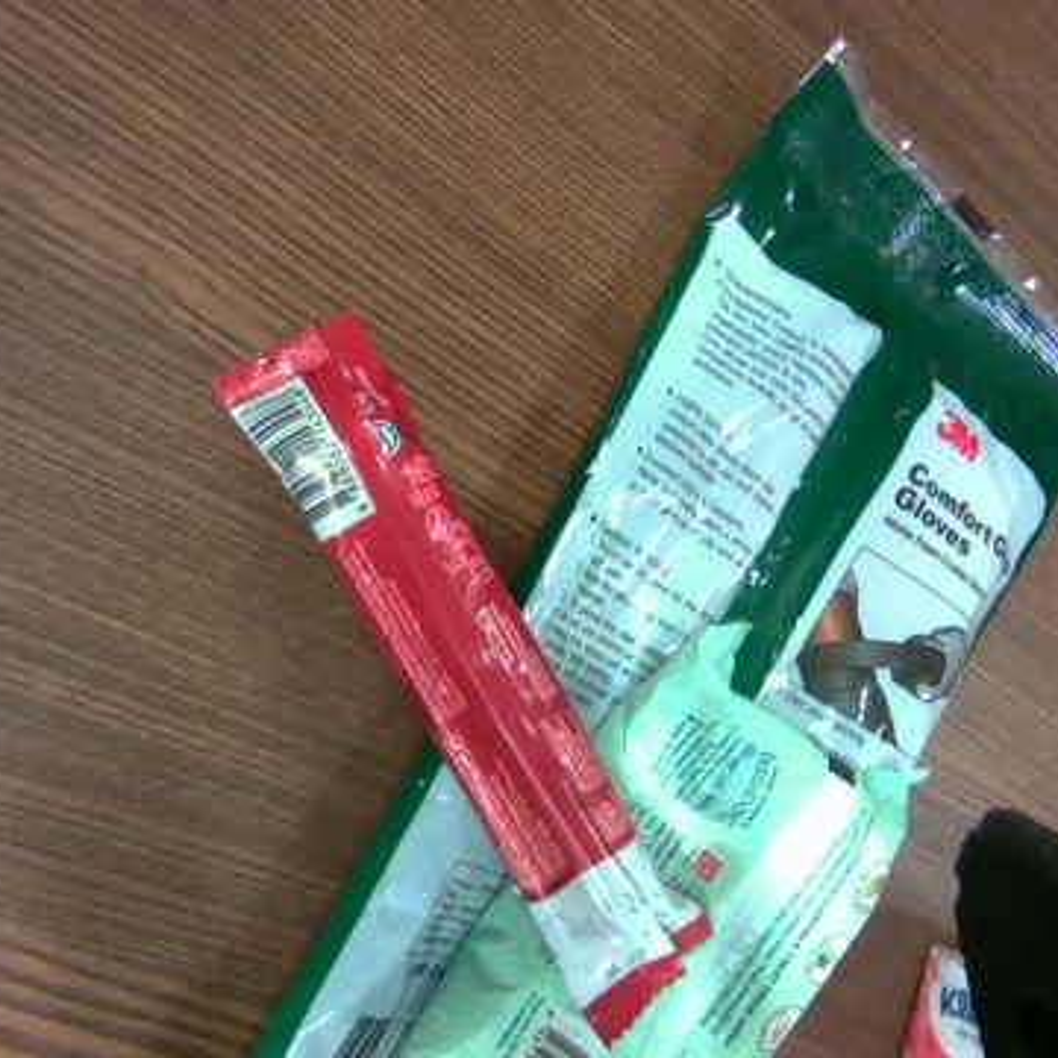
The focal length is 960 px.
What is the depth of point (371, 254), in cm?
19.8
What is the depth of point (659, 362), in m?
0.216
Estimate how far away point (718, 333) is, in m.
0.221
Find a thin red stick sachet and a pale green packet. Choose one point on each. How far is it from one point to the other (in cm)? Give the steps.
Thin red stick sachet: pixel (315, 401), depth ≈ 19.0 cm
Pale green packet: pixel (774, 839), depth ≈ 20.3 cm
Gap in the image plane ≈ 13.2 cm
Depth gap = 20.3 − 19.0 = 1.3 cm
Total distance = √(gap in the image plane² + depth gap²) = √(13.2² + 1.3²) = 13.3 cm
